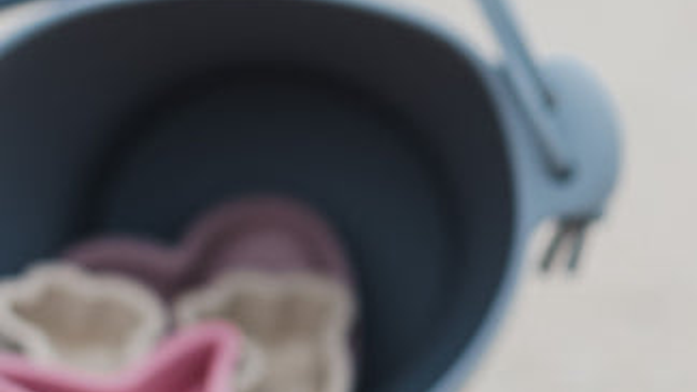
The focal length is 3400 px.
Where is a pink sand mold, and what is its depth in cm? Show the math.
Location: (224, 246)
Edge pixels: (74, 261), (336, 235)
Apparent size = √((336 - 74)² + (261 - 235)²) = 263 px
Physical size ≈ 6.6 cm
Distance from the camera = focal length × physical size / apparent size = 3400 × 6.6 / 263 = 85.3 cm
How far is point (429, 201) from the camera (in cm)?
85.3
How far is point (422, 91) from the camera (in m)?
0.841
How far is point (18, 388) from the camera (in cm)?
75.1
